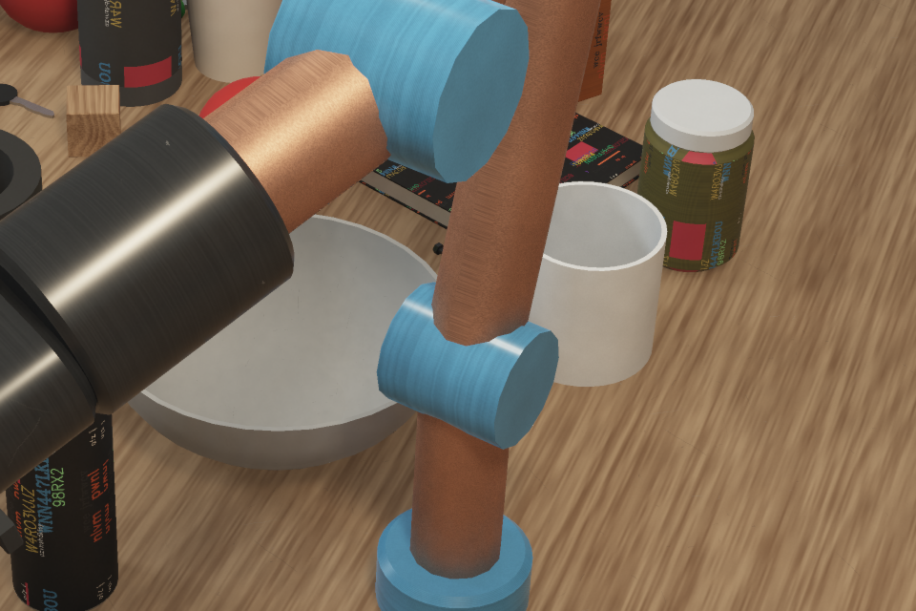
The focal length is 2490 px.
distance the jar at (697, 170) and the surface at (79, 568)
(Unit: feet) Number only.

1.5

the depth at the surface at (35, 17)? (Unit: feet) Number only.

5.4

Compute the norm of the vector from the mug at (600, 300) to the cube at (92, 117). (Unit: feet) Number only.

1.2

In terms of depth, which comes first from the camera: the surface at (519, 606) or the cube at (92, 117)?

surface at (519, 606)

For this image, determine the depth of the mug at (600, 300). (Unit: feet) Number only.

4.5

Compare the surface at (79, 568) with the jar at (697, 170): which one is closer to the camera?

surface at (79, 568)

